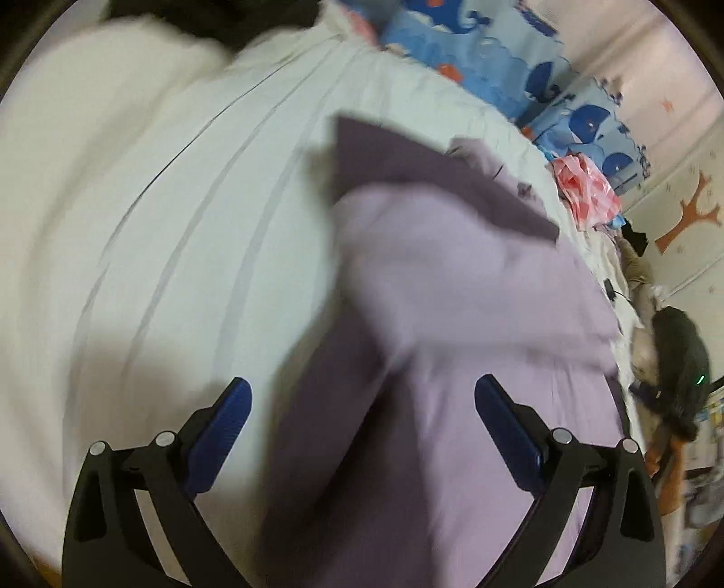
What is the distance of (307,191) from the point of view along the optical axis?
0.766ft

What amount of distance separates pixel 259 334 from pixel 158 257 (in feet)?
0.293

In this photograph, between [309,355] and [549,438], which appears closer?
[549,438]

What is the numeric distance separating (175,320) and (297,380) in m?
0.082

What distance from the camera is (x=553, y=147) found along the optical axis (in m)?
0.772

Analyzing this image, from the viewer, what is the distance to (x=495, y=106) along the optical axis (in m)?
0.794

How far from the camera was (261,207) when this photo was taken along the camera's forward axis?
203 millimetres

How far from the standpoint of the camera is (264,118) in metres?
0.263

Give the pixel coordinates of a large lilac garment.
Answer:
(475, 316)

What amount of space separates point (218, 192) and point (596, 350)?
43.5cm

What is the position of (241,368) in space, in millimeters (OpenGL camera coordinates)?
(-69, -39, -144)

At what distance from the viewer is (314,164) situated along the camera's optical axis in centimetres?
25.6

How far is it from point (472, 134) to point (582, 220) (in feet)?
1.609

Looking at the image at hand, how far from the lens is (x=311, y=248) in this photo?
0.206 meters

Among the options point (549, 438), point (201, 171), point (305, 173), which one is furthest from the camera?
point (305, 173)

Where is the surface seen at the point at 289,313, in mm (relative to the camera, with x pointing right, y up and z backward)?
(-48, -9, -174)

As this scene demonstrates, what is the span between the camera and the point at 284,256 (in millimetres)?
192

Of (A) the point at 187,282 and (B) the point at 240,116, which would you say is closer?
(A) the point at 187,282
